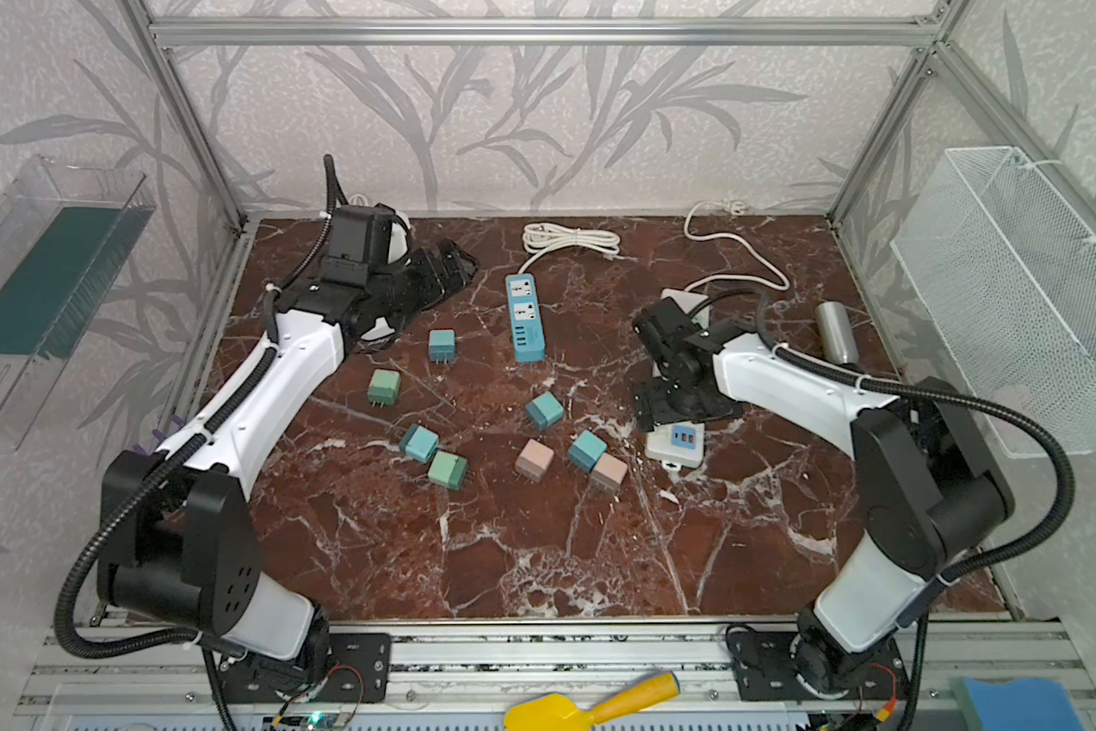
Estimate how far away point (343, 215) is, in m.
0.654
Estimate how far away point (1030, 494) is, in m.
0.836
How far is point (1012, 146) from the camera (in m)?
0.817
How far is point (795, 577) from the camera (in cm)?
82.7
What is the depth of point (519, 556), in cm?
84.5
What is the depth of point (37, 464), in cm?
77.4
